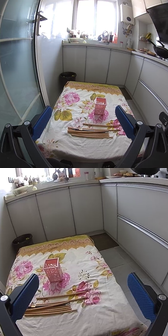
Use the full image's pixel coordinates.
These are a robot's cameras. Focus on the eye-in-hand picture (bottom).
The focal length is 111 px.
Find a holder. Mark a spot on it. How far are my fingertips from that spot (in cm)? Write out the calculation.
Where the fingertips would meet: at (84, 274), depth ≈ 12.9 cm
Holder: at (52, 272), depth ≈ 51.2 cm
Forward = object depth - fingertip depth = 51.2 - 12.9 = 38.3 cm
Right of the fingertips ≈ -15.0 cm
Down from the fingertips ≈ 10.3 cm
Distance = sqrt(forward^2 + right^2 + down^2) = sqrt(38.3^2 + (-15.0)^2 + 10.3^2) = 42.4 cm
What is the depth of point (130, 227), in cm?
91.2
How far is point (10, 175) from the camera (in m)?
1.155
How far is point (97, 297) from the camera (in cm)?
43.3
